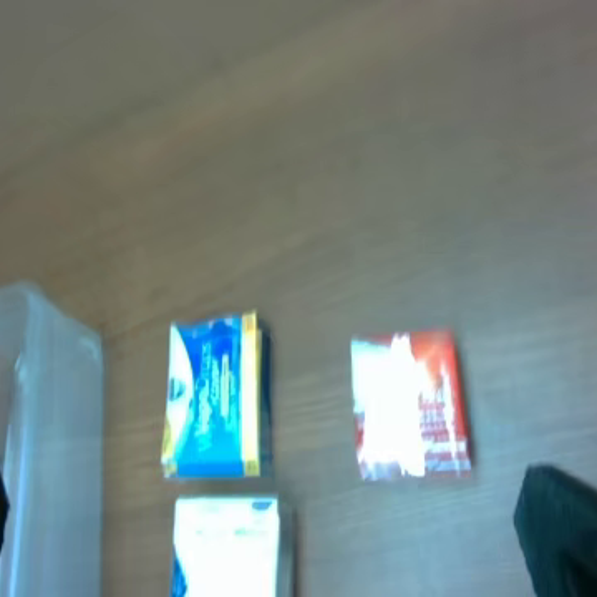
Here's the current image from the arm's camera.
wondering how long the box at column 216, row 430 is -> roughly 0.127 m
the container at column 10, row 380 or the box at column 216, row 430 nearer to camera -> the box
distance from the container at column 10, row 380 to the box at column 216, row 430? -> roughly 0.257 m
